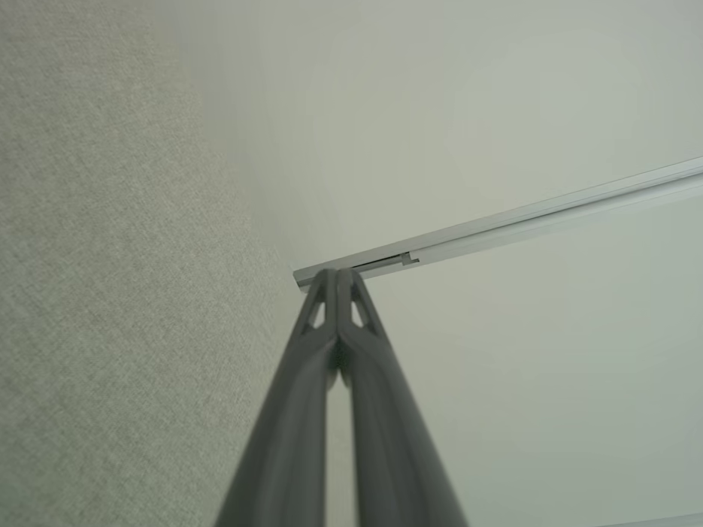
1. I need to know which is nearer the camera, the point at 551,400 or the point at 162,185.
the point at 162,185
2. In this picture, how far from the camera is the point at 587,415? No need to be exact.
0.81 meters
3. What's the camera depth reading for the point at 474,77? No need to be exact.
0.60 meters
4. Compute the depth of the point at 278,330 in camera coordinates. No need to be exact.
0.36 meters
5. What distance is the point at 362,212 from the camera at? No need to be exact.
0.72 meters
